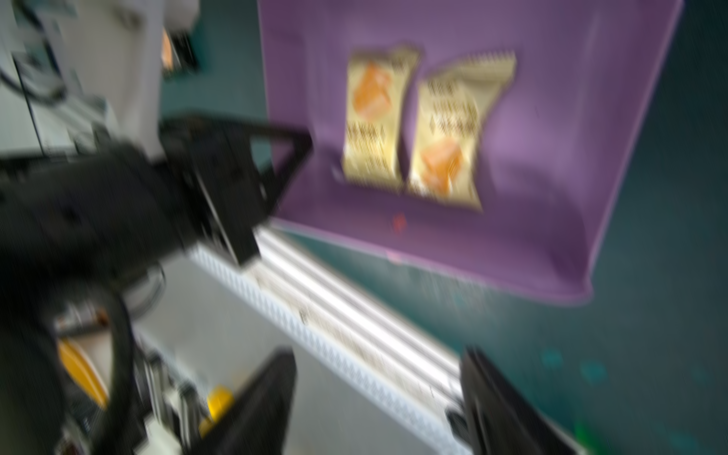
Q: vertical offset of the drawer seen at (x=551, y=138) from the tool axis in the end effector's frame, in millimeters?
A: Up: 60 mm
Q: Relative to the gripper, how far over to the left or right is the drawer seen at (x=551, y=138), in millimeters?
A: Right: 122 mm
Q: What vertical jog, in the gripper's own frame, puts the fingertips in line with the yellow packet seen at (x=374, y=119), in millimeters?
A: Up: 66 mm
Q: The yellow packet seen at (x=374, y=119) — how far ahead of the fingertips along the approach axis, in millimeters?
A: 171 mm
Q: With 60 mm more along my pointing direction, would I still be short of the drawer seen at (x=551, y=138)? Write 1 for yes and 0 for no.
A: 1
